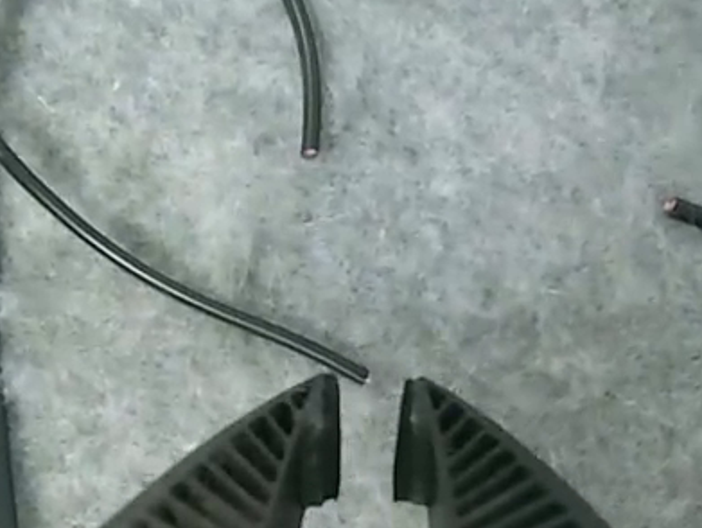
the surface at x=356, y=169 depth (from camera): 0.171 metres
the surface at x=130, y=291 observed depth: 0.168 metres
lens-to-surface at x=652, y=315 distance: 0.166 metres
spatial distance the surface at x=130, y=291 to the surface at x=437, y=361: 0.064 metres
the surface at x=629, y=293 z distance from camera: 0.166 metres
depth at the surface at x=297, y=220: 0.170 metres
